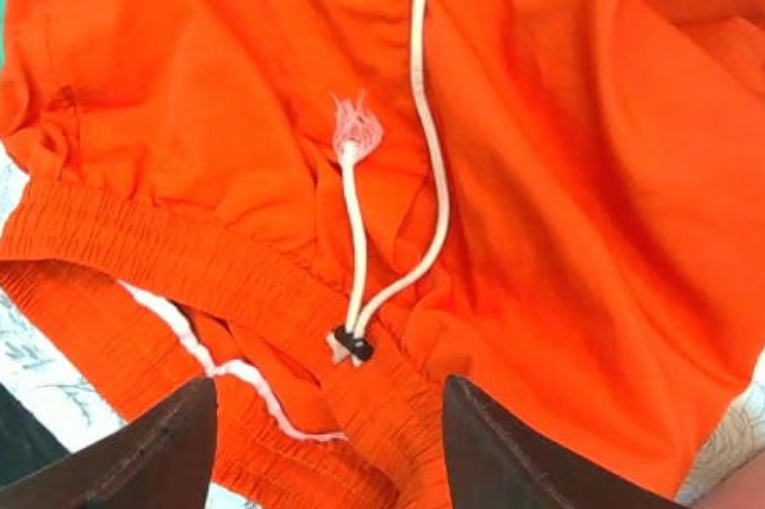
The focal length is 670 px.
L/R of the red-orange shorts @ (216, 78) w.r.t. gripper = left
depth to the white drawstring @ (418, 61) = 292 millimetres
the white drawstring @ (418, 61) left-right relation to gripper = right
